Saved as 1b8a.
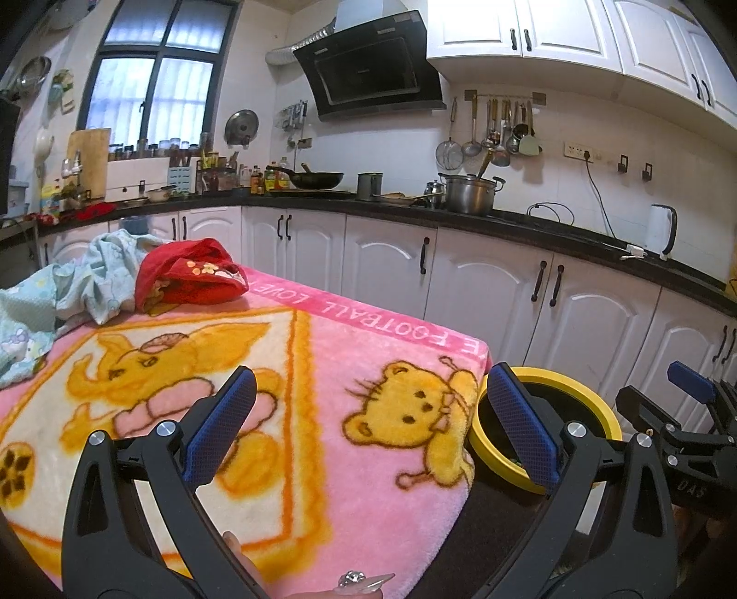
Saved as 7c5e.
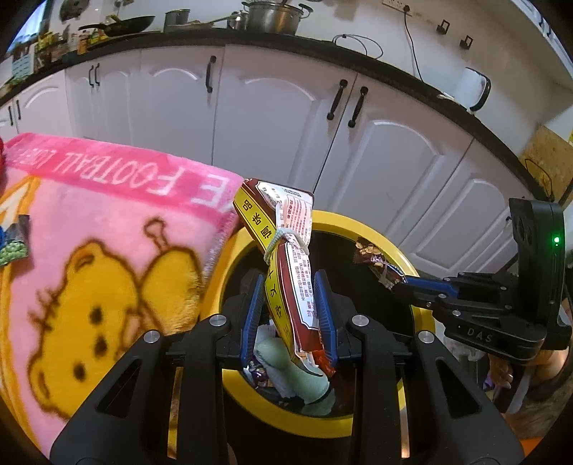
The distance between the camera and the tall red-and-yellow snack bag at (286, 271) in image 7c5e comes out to 107mm.
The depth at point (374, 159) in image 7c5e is 601mm.
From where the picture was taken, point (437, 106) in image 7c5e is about 419mm away.
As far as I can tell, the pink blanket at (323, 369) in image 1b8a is 342mm from the camera.
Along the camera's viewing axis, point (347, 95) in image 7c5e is 497mm out.
